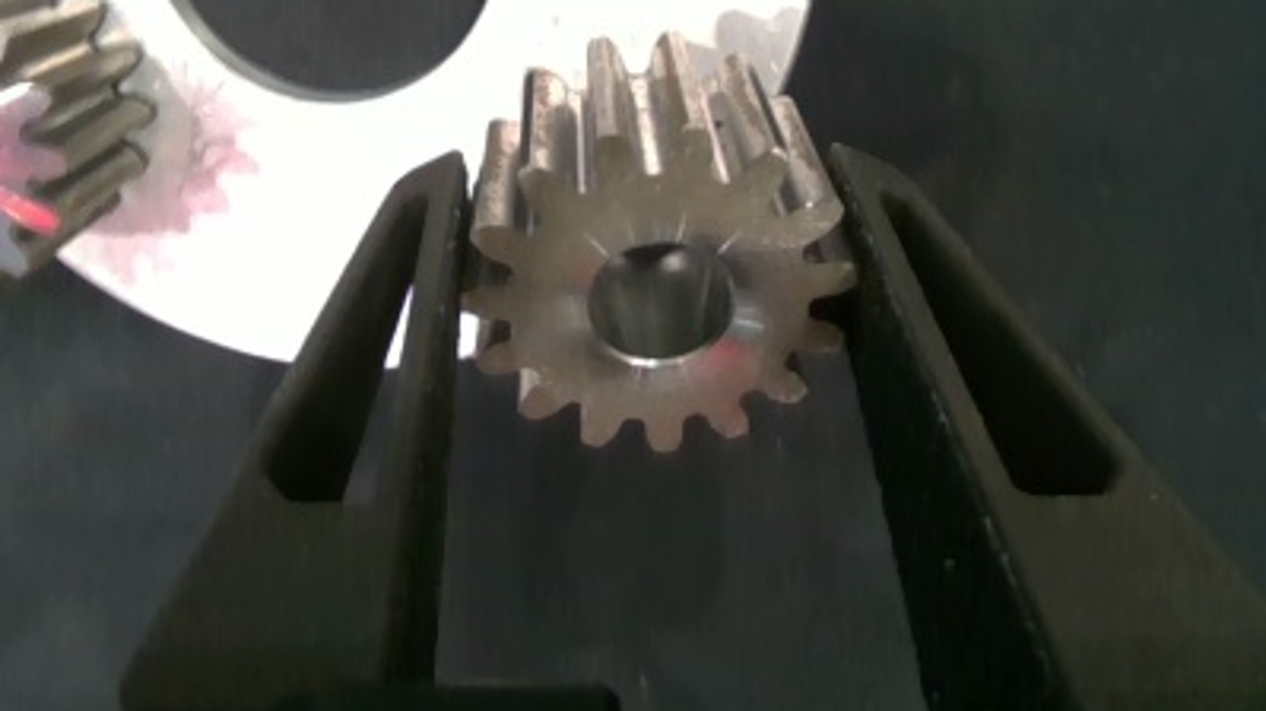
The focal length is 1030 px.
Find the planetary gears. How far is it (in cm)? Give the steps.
Position in the image: (655, 284)
Edge pixels: (648, 438), (678, 40)
Size in pixels = sqrt((678 - 648)^2 + (438 - 40)^2) = 399 px
Physical size: about 4.6 cm
Depth = focal length * physical size / size in pixels = 1030 * 4.6 / 399 = 11.9 cm
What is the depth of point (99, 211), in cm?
14.4
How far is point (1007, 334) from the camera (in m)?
0.090
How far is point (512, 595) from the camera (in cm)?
19.2
